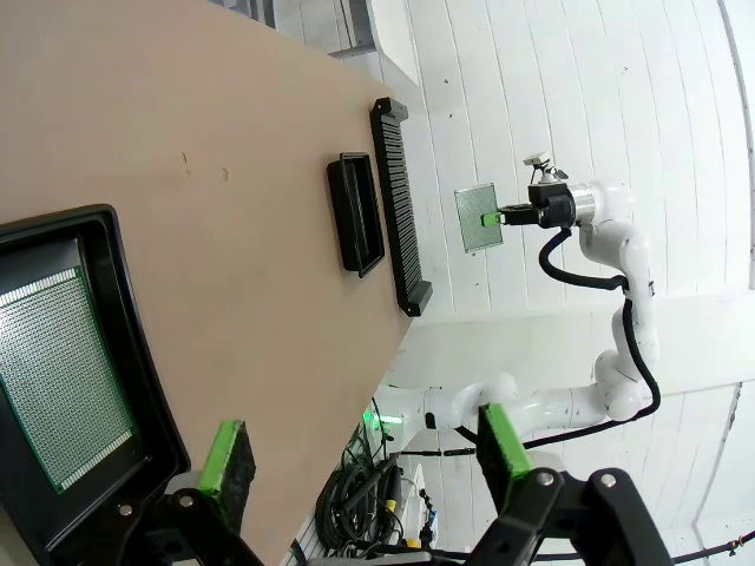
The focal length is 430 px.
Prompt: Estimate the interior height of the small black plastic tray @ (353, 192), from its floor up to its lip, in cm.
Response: 2.3 cm

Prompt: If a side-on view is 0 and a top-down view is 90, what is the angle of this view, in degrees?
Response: 17 deg

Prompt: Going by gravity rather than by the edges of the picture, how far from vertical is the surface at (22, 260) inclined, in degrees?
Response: 87 deg

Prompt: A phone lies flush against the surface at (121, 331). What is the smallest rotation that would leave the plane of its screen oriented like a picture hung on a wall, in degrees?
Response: 5 deg

